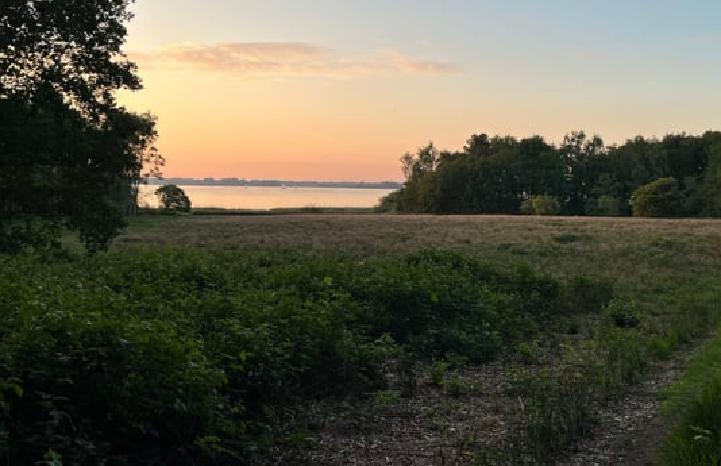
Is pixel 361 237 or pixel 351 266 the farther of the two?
pixel 361 237

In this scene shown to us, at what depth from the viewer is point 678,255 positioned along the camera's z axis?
1416 inches

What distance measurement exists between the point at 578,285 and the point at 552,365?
7654 millimetres

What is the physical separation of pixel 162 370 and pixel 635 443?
19.1 ft

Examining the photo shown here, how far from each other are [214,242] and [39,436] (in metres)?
40.2

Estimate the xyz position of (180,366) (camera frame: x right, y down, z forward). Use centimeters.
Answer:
(-190, 142, 728)

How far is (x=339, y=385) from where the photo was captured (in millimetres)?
10628

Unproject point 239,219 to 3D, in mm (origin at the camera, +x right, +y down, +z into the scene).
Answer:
(-13354, -1528, 75405)

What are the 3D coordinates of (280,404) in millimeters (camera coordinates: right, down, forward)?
(-1125, 2436, 9627)

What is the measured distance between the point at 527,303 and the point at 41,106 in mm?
16852

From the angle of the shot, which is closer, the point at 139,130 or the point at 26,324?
the point at 26,324

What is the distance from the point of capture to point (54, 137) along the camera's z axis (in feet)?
70.0

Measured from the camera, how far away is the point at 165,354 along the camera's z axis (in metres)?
7.19

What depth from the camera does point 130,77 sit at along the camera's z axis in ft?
79.1

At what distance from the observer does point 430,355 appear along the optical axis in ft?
43.9

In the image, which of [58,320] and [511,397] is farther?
[511,397]

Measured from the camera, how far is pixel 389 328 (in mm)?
13868

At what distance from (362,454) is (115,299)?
12.3 ft

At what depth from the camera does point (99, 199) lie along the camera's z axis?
23604 mm

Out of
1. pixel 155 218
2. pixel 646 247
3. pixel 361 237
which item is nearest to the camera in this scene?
pixel 646 247

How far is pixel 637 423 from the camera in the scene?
9.15 metres

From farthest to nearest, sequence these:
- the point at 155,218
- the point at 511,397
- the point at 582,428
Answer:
the point at 155,218 > the point at 511,397 > the point at 582,428

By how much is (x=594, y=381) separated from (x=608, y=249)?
31.0 m
